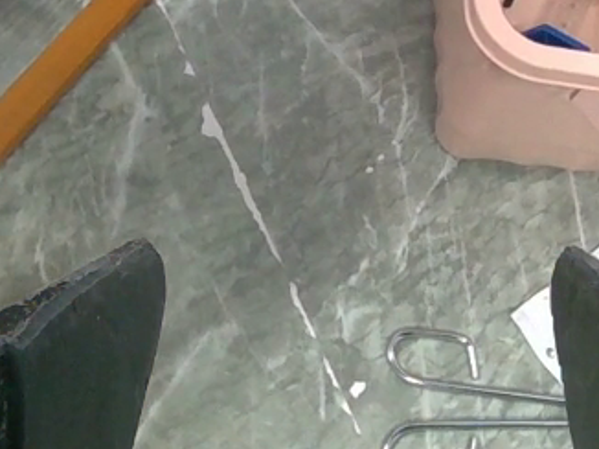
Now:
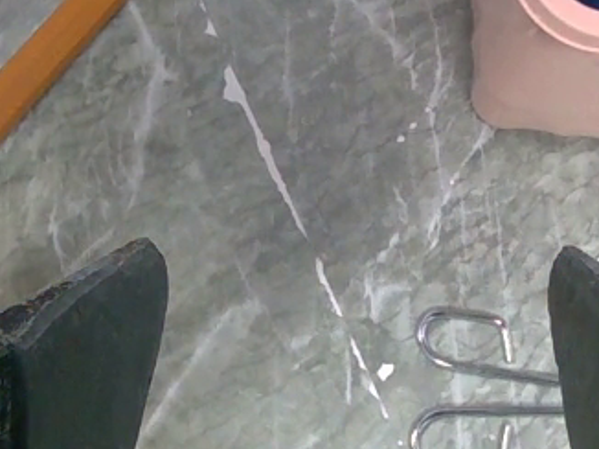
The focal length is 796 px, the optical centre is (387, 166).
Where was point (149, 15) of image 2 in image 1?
[131, 57]
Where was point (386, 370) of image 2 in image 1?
[358, 388]
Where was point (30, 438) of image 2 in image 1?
on the gripper
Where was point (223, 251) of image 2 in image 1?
[201, 277]
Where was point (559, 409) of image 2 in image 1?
[524, 422]
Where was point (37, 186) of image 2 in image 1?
[24, 218]
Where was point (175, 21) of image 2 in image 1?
[155, 62]
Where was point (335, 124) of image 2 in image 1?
[307, 156]
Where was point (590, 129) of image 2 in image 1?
[547, 158]
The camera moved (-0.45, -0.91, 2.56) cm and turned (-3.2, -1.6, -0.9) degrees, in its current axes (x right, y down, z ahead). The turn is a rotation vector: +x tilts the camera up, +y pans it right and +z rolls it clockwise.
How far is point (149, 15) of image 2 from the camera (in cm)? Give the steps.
Match in image 1: (131, 57)
Lens distortion: small
Corrected for the turn = (131, 57) rotated by (3.2, 1.6, 0.9) degrees = (155, 9)
Parallax in x = 155 − 149 = 6 px, too small to triangulate
Depth ≈ 42.2 cm
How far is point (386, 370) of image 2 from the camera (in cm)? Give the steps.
Match in image 1: (358, 388)
Lens distortion: small
Corrected for the turn = (358, 388) rotated by (3.2, 1.6, 0.9) degrees = (377, 340)
Parallax in y = 340 − 370 = -30 px
Pixels from centre = 340 − 166 = 174 px
Depth = (focal length × move down − pixels from centre × move ahead) / parallax = (796 × (-0.91) − 174 × 2.56) / (-30) = (-724.36 − 445.44) / (-30) = -1169.8 / (-30) = 39.0 cm
